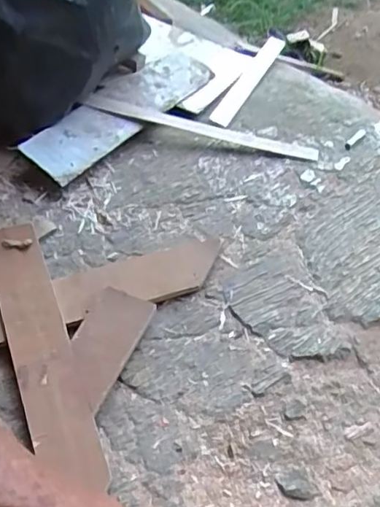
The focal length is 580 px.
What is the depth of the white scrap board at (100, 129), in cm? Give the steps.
Edge pixels: (38, 167), (190, 58)
Physical span ≈ 26.9 cm
Span in the image = √((190 - 38)² + (167 - 58)²) = 187 px
Depth = focal length × physical span / span in the image = 580 × 26.9 / 187 = 83.4 cm
